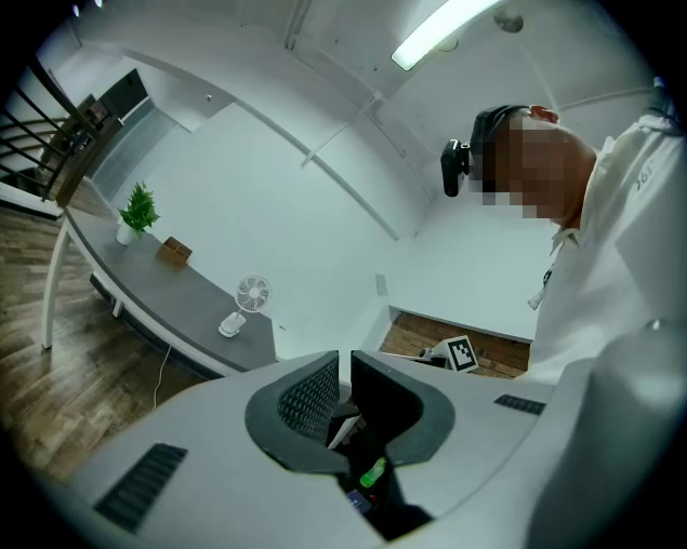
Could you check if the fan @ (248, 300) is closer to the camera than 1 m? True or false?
true
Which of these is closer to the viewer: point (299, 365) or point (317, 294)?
Point (299, 365) is in front.
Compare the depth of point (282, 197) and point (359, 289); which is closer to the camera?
Point (282, 197).
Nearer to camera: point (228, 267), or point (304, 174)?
Point (228, 267) is the nearer one.
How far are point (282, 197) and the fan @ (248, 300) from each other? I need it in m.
Looks like 1.03 m.
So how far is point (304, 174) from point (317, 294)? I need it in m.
About 1.10 m, straight-line.
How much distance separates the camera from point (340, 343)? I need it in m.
1.54 m.
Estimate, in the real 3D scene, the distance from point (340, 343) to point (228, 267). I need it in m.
Somewhere around 1.20 m.
